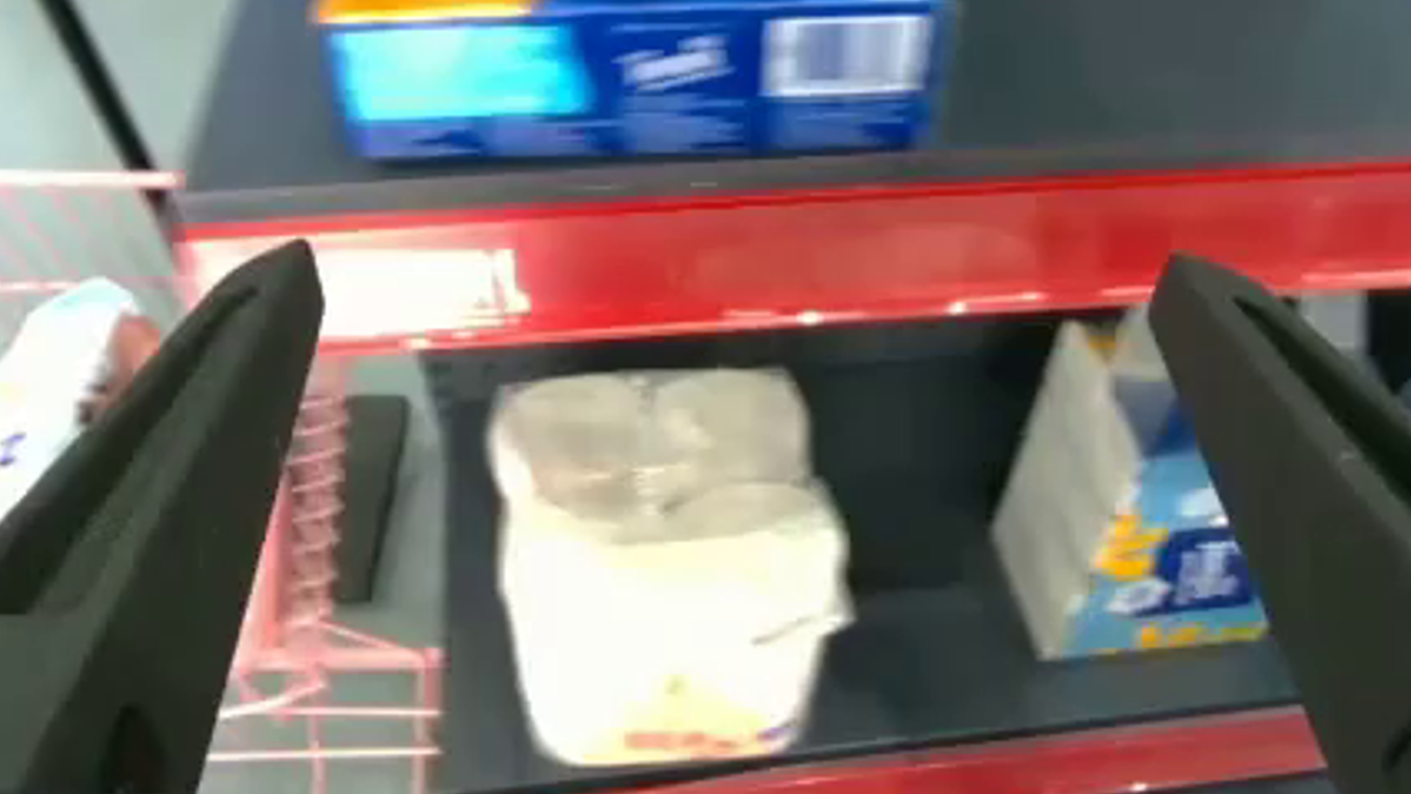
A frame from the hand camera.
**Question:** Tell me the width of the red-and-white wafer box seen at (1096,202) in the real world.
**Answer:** Not in the image

